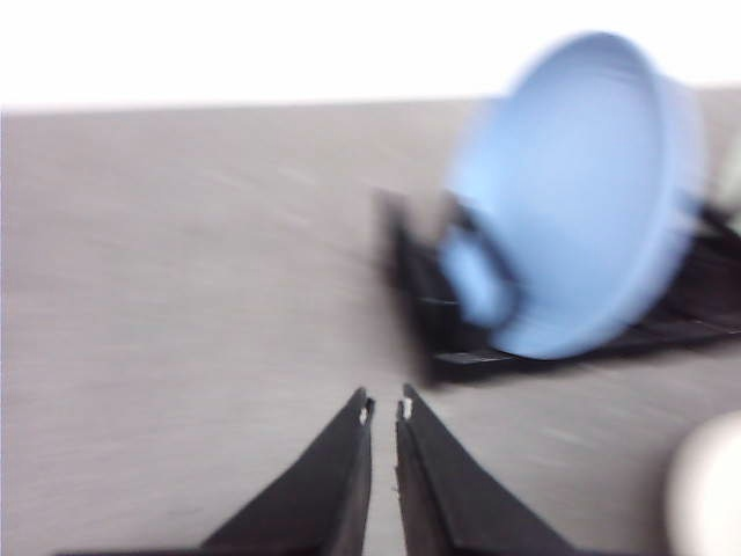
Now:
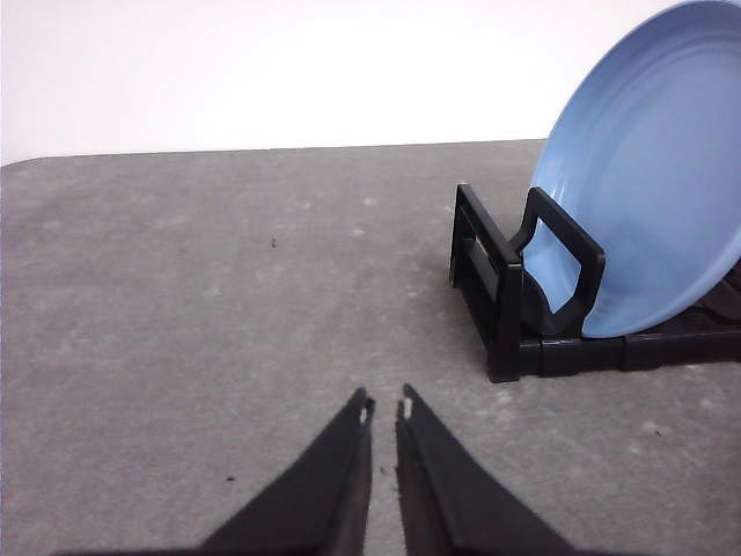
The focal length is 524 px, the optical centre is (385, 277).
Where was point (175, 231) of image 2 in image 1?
[97, 218]
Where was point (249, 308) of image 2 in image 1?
[187, 310]
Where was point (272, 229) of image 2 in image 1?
[202, 213]
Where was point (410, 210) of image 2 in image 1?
[338, 187]
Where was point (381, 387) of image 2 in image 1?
[320, 389]
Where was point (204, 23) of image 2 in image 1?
out of view
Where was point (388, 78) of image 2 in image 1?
[310, 35]
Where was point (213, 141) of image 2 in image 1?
[124, 100]
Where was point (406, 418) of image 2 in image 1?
on the gripper
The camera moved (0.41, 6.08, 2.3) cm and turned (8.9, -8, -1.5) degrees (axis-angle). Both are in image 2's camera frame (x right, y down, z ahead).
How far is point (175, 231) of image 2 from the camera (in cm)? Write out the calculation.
Match in image 1: (97, 218)
Lens distortion: small
Without the rotation = (97, 218) rotated by (-8.9, 8, 1.5) degrees = (188, 295)
Shift in y = 295 - 231 = 64 px
Pixels from centre = 295 - 277 = 18 px
Depth = (focal length · move down - pixels from centre · move ahead) / shift = (524 · 6.08 - 18 · 2.3) / 64 = (3185.92 - 41.4) / 64 = 3144.52 / 64 = 49.1 cm
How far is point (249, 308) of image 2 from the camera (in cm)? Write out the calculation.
Match in image 1: (187, 310)
Lens distortion: small
Without the rotation = (187, 310) rotated by (-8.9, 8, 1.5) degrees = (262, 386)
Shift in y = 386 - 308 = 78 px
Pixels from centre = 386 - 277 = 109 px
Depth = (focal length · move down - pixels from centre · move ahead) / shift = (524 · 6.08 - 109 · 2.3) / 78 = (3185.92 - 250.7) / 78 = 2935.22 / 78 = 37.6 cm
